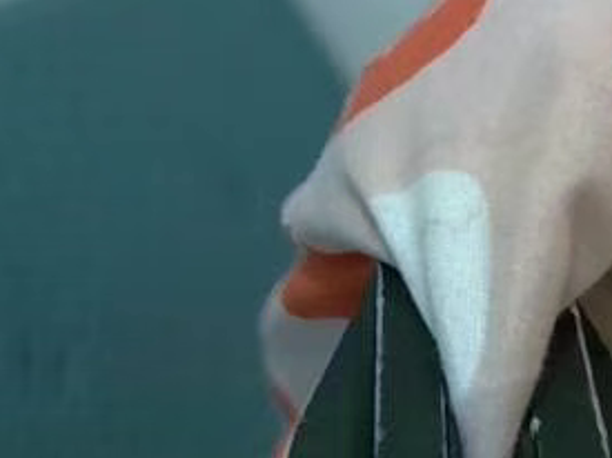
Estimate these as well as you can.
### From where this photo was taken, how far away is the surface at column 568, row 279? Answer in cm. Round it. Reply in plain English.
The surface at column 568, row 279 lies at roughly 8 cm from the camera.

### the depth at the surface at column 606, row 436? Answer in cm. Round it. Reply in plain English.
The surface at column 606, row 436 appears at a camera distance of 7 cm.

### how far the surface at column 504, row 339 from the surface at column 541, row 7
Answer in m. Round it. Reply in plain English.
The estimated distance from the surface at column 541, row 7 to the surface at column 504, row 339 is 0.04 m.

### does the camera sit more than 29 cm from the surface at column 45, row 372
yes

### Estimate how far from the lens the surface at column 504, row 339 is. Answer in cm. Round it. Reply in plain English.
Looking through the camera, the surface at column 504, row 339 is about 8 cm away.

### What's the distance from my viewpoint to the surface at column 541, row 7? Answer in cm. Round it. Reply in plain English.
The z-distance from the camera to the surface at column 541, row 7 is 9 cm.

